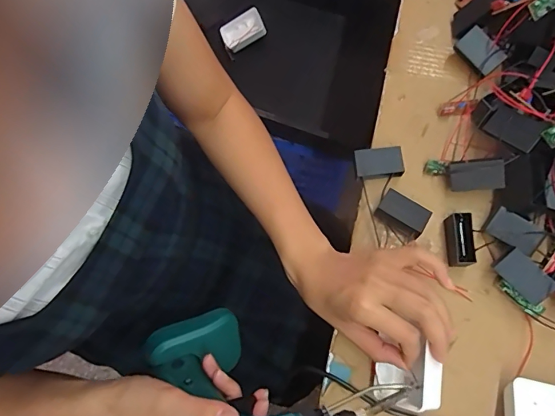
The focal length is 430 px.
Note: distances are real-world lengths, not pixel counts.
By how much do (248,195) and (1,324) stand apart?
0.797 ft

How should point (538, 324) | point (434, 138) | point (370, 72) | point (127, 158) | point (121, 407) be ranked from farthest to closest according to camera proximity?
point (370, 72) → point (434, 138) → point (538, 324) → point (121, 407) → point (127, 158)

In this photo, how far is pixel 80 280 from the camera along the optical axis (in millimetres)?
290

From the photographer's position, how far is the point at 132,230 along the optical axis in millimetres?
319

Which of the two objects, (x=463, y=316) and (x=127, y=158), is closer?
(x=127, y=158)

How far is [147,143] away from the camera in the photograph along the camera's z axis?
12.05 inches

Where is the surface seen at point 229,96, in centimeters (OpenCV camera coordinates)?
(-5.1, -11.7, 44.9)

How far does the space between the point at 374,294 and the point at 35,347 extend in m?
0.248

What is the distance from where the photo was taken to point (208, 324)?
416 mm

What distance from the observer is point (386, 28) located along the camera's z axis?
32.48 inches

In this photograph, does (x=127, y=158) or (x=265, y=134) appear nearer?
(x=127, y=158)

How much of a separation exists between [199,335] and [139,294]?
0.262 ft

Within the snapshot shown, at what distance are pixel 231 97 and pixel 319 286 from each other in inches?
8.54

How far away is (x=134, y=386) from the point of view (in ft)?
1.126

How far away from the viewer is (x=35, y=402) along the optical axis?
1.174ft

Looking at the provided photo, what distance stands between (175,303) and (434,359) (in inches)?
11.75

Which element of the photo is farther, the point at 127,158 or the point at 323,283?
the point at 323,283

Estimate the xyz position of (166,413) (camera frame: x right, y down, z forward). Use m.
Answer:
(-0.084, 0.156, 0.323)

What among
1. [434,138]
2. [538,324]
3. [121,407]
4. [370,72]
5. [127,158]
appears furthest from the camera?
[370,72]

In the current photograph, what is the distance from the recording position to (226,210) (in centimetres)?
56.1

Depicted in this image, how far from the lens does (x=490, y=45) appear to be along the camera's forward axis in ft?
1.487

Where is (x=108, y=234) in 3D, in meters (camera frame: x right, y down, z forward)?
(-0.116, 0.018, 0.293)

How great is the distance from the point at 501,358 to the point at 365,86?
0.618 meters
